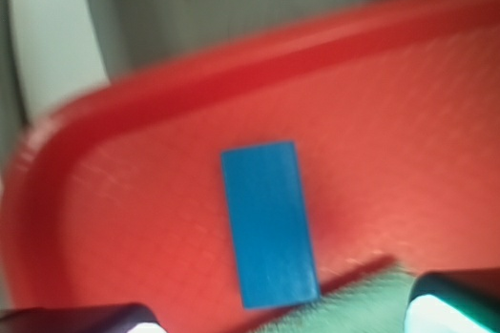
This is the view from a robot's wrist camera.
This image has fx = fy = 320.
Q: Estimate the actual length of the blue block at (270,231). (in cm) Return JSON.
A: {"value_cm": 6.3}
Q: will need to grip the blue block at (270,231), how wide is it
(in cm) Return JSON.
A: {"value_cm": 2.9}
